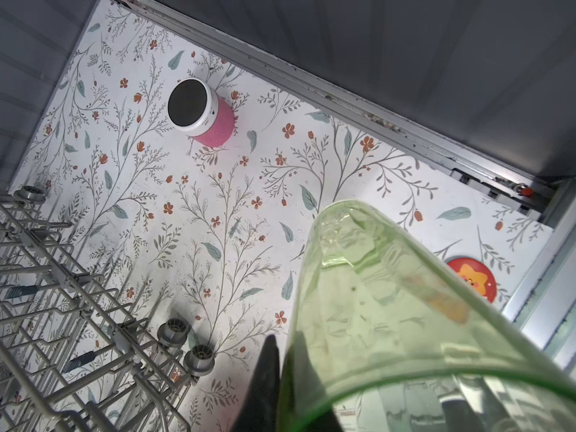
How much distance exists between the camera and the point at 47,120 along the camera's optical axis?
12.30 inches

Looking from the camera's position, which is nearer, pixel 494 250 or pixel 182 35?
pixel 494 250

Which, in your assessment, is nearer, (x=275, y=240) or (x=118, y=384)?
(x=275, y=240)

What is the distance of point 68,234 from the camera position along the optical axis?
0.308m

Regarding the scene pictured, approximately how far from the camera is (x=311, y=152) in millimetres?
247

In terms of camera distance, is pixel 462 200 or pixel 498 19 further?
pixel 462 200

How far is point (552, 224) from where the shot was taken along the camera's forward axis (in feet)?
0.690

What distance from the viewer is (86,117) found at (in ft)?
0.983

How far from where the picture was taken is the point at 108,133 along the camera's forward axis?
11.57 inches

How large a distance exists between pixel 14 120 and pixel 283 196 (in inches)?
14.55

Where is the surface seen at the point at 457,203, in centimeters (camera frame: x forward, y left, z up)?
(22.3, -15.6, 1.1)

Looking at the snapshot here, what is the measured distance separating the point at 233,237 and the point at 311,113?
148 mm

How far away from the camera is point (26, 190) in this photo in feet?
1.042

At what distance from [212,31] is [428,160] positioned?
0.266 metres

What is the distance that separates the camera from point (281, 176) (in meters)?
0.253

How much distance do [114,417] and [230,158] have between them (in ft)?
1.054

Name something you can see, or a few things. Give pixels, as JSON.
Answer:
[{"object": "green tumbler", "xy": [385, 299]}]

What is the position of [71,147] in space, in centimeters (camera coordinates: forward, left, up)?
(30.5, 27.4, 8.2)
